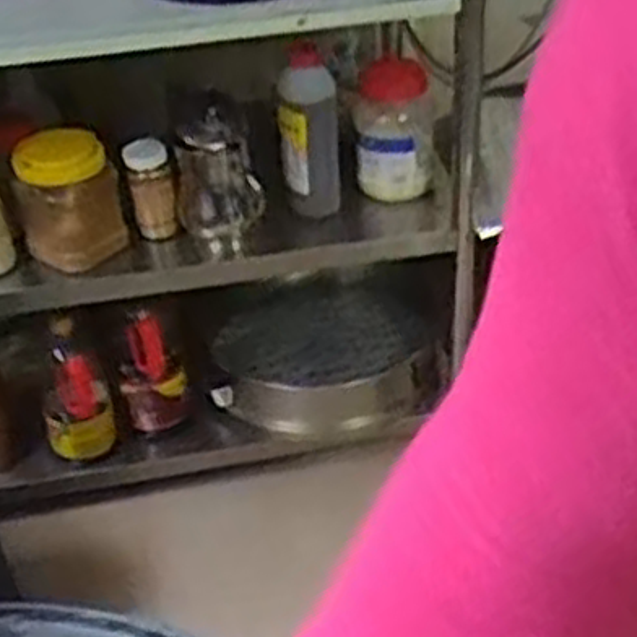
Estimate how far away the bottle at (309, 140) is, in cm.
148.5
